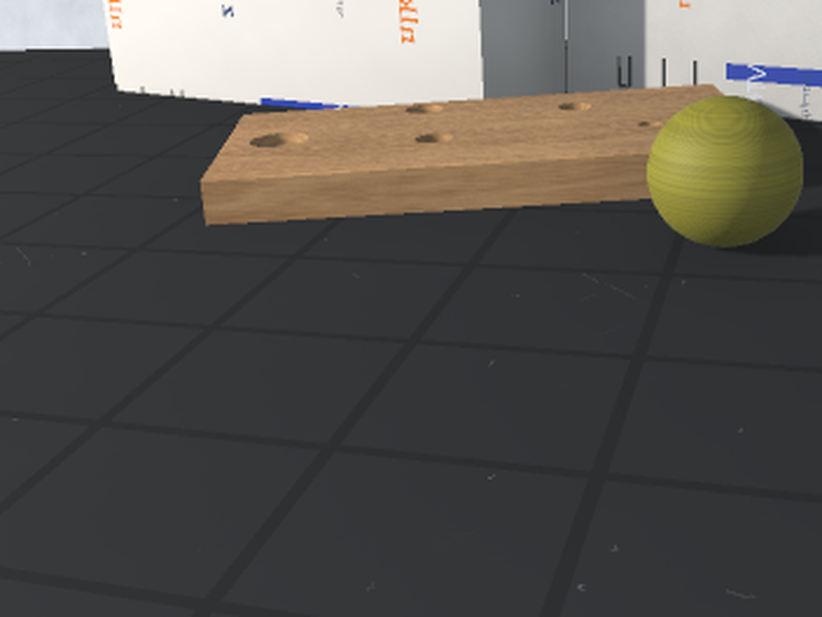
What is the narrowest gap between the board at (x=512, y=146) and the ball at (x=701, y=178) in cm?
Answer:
3 centimeters
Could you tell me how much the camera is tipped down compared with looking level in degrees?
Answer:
22 deg
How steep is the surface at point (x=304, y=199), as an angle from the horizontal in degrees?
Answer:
90 deg
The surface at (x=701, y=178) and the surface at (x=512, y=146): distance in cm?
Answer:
10 centimeters
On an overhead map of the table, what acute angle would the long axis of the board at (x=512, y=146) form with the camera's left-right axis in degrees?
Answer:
1 deg
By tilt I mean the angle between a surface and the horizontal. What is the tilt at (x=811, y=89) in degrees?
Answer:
90 deg
